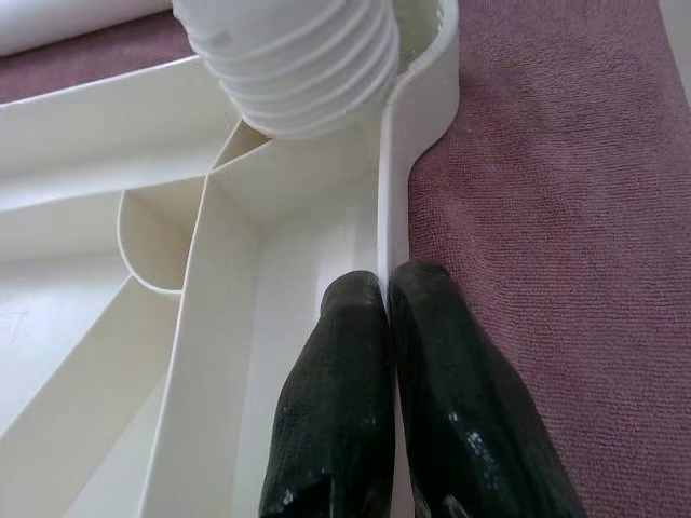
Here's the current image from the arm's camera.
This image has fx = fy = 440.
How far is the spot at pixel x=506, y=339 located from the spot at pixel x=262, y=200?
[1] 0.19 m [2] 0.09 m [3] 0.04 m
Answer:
2
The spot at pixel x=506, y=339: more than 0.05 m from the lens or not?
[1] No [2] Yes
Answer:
2
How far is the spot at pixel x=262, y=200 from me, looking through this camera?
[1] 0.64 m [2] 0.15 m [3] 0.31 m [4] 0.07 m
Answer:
2
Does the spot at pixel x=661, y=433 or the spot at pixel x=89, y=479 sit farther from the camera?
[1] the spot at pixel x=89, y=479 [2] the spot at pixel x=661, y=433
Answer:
1
